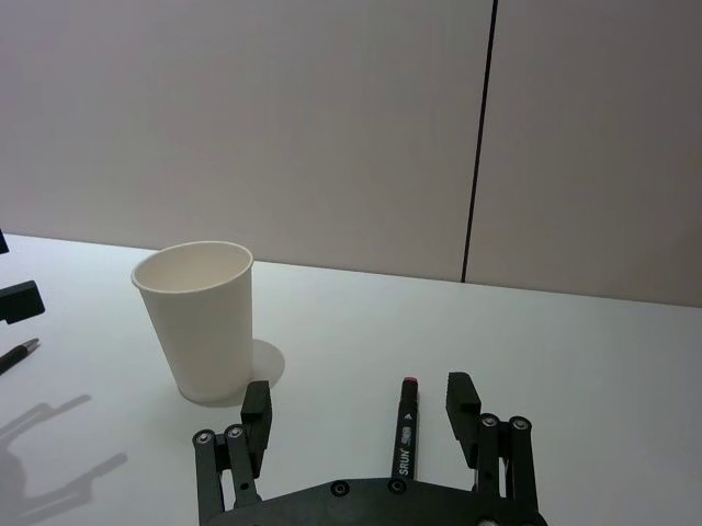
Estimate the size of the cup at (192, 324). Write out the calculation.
True size ≈ 12.9 cm
Endpoints: (192, 242), (192, 400)
Apparent size = 400 − 242 = 158 px
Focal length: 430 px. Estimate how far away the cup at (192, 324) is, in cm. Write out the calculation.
Distance = focal length × true size / apparent size = 430 × 12.9 / 158 = 35.1 cm
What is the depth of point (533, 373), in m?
0.380
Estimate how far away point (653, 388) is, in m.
0.361
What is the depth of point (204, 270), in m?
0.366
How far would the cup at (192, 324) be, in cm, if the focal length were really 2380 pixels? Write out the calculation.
Distance = focal length × true size / apparent size = 2380 × 12.9 / 158 = 194.3 cm
